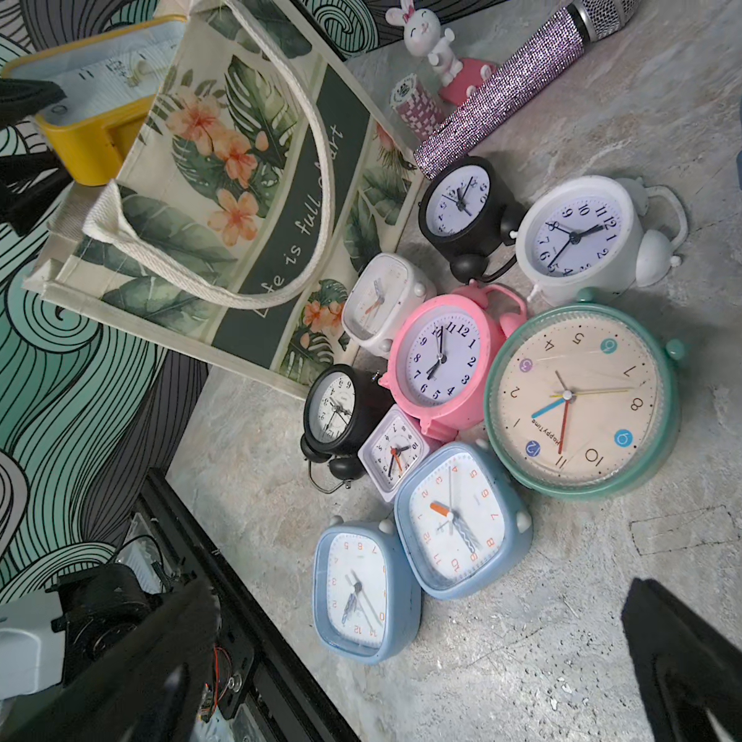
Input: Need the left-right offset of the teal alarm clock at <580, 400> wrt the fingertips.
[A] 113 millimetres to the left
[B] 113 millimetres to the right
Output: B
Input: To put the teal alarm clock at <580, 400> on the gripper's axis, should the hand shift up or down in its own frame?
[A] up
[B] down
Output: B
